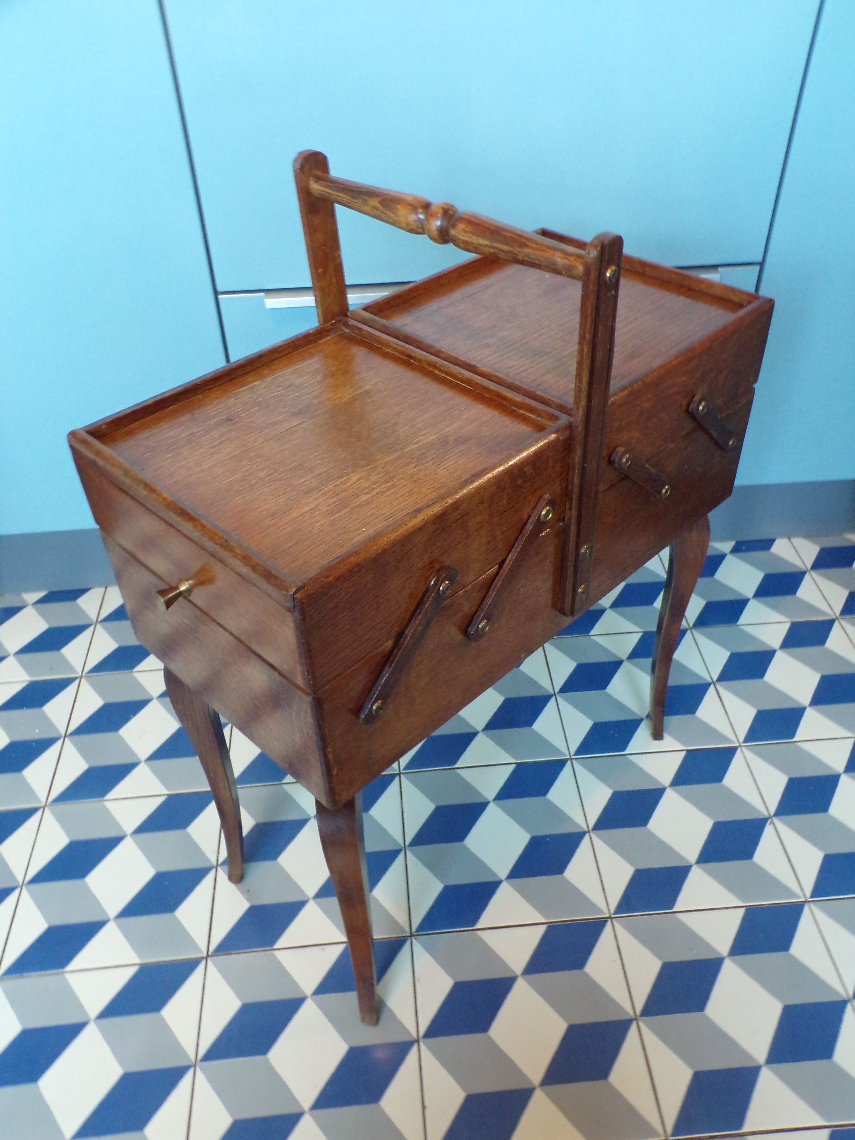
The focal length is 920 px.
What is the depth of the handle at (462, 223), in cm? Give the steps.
Edges: (309, 178), (582, 269)
Physical span ≈ 19.2 cm
Span in pixels = √((582 - 309)² + (269 - 178)²) = 288 px
Distance = focal length · physical span / span in pixels = 920 · 19.2 / 288 = 61.3 cm
